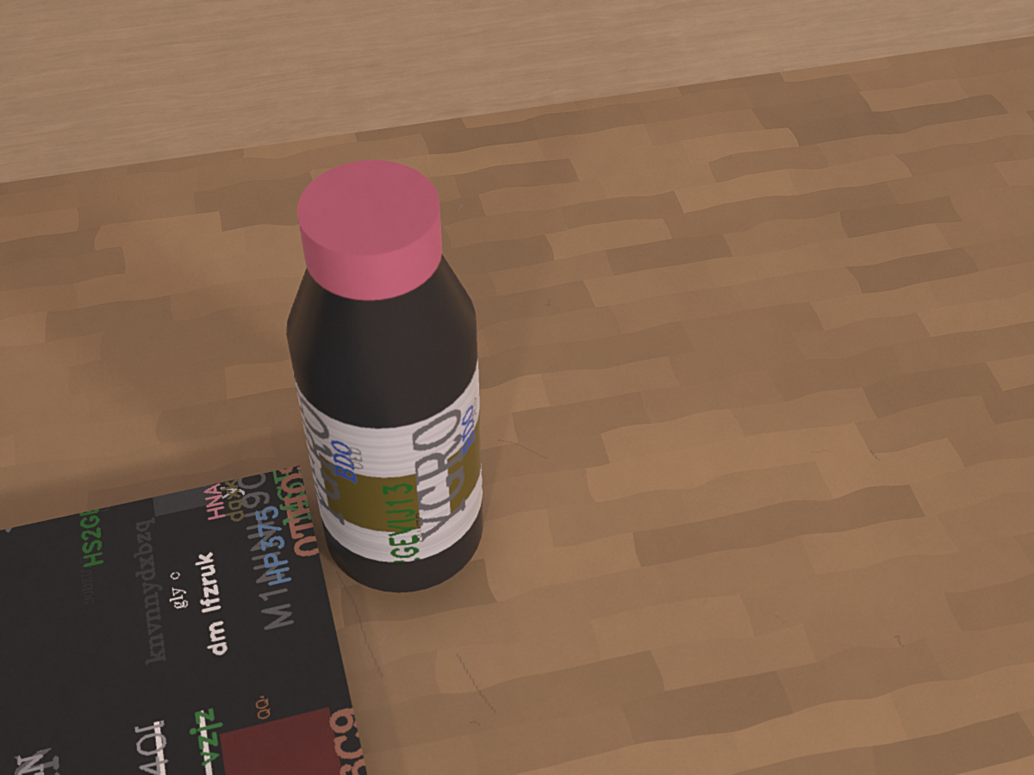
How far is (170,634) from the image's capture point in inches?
13.26

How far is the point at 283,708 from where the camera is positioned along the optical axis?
1.062ft

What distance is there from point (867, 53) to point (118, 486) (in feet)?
5.317

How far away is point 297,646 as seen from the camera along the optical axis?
0.335 metres

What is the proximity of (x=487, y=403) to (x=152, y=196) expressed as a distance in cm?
14.9

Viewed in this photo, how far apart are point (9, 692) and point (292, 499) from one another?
3.38 inches

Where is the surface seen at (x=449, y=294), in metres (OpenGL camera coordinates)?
(-0.015, 0.021, -0.296)

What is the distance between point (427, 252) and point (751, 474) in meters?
0.144

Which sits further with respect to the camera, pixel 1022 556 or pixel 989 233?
pixel 989 233

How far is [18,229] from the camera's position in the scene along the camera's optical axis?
44.9cm

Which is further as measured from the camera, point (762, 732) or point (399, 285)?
point (762, 732)

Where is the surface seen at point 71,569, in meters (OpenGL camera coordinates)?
(-0.117, -0.048, -0.349)

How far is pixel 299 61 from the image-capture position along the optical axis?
1.798 meters

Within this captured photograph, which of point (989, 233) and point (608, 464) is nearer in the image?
point (608, 464)

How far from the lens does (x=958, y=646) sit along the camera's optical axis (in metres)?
0.346

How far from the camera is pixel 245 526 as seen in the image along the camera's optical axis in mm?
358

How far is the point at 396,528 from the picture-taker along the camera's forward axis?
1.094 feet
